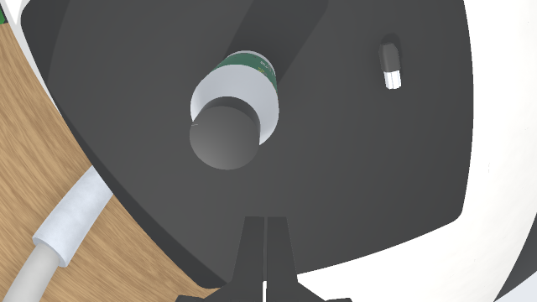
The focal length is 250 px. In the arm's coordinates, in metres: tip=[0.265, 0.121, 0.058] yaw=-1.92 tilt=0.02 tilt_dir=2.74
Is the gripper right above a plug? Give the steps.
Plug: at (390, 65)
Where the gripper would land: (268, 111)
Offset right in the picture: about 0.095 m
Offset up in the picture: about 0.049 m
Picture right, in the arm's axes = (cos(yaw), sin(yaw)) = (cos(-1.92), sin(-1.92)) = (-0.342, -0.940)
Picture up, in the arm's axes = (-sin(yaw), cos(yaw)) = (0.940, -0.342)
Move = offset right * picture right + offset up * picture up = 0.095 * (-0.342, -0.940) + 0.049 * (0.940, -0.342) = (0.014, -0.106) m
New position = tip + move = (0.265, 0.121) + (0.014, -0.106) = (0.279, 0.015) m
Distance to move = sqrt(0.014^2 + (-0.106)^2) = 0.107 m
Lined up (within 0.02 m)? 0.107 >= 0.02, so no
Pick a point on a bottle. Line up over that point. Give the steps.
Bottle: at (234, 111)
Where the gripper would land: (268, 111)
Offset right in the picture: about -0.013 m
Offset up in the picture: about 0.040 m
Picture right, in the arm's axes = (cos(yaw), sin(yaw)) = (cos(-1.92), sin(-1.92)) = (-0.342, -0.940)
Picture up, in the arm's axes = (-sin(yaw), cos(yaw)) = (0.940, -0.342)
Move = offset right * picture right + offset up * picture up = -0.013 * (-0.342, -0.940) + 0.040 * (0.940, -0.342) = (0.042, -0.001) m
New position = tip + move = (0.265, 0.121) + (0.042, -0.001) = (0.307, 0.120) m
Distance to move = sqrt(0.042^2 + (-0.001)^2) = 0.042 m
Lined up to begin with (within 0.02 m)? 0.042 >= 0.02, so no
